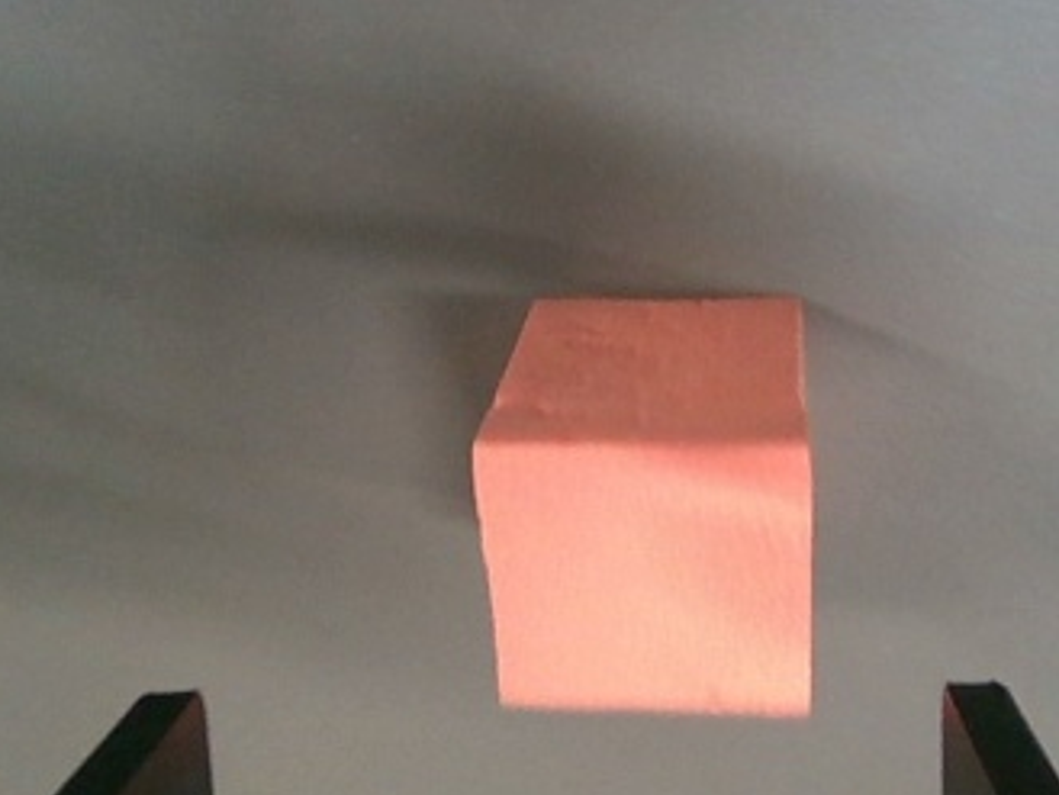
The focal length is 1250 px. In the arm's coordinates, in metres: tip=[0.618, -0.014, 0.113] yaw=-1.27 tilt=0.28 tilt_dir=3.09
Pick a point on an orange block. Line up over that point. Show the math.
Orange block: at (642, 448)
Going straight down, the gripper lands at: (624, 496)
Error right in the image ≈ 0.004 m
Error up in the image ≈ 0.009 m
Image right, in the arm's axes = (cos(yaw), sin(yaw)) = (cos(-1.27), sin(-1.27)) = (0.296, -0.955)
Image up, in the arm's axes = (-sin(yaw), cos(yaw)) = (0.955, 0.296)
Move = error right * image right + error up * image up = 0.004 * (0.296, -0.955) + 0.009 * (0.955, 0.296) = (0.010, -0.001) m
New position = tip + move = (0.618, -0.014) + (0.010, -0.001) = (0.628, -0.015) m
Length of the move = sqrt(0.010^2 + (-0.001)^2) = 0.010 m
Lined up already (within 0.02 m)? 0.010 < 0.02, so yes
